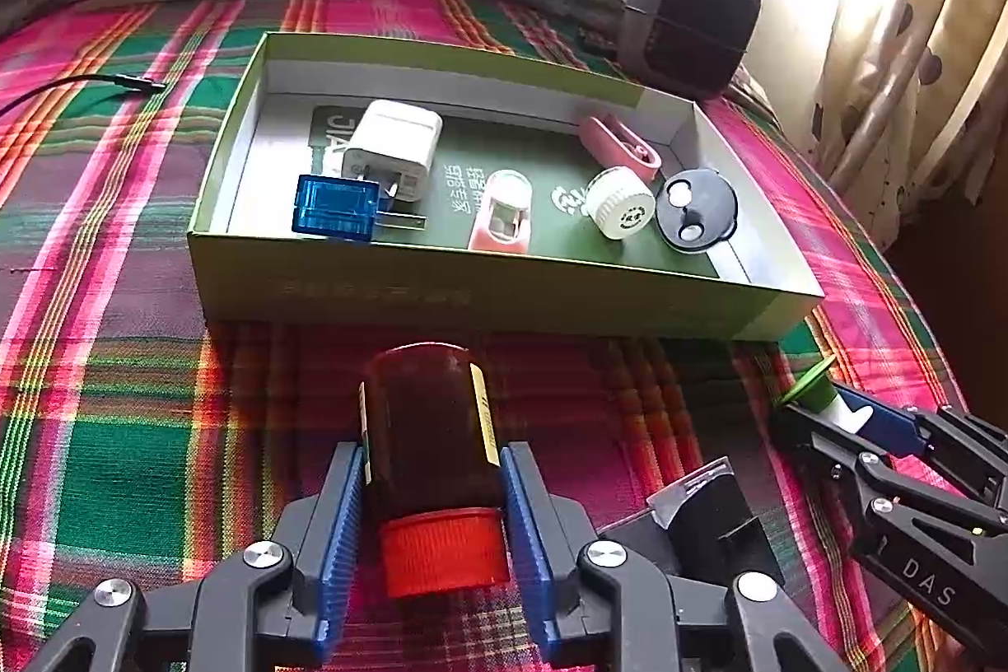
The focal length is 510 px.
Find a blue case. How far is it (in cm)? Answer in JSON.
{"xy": [338, 208], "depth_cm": 12.7}
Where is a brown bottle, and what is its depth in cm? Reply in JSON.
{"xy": [429, 419], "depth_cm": 11.0}
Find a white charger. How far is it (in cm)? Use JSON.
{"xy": [392, 147], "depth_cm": 18.3}
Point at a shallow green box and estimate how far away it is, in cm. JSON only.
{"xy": [470, 287], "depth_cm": 14.6}
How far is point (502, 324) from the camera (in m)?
0.163
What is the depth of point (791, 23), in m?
0.479
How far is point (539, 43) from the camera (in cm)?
36.9
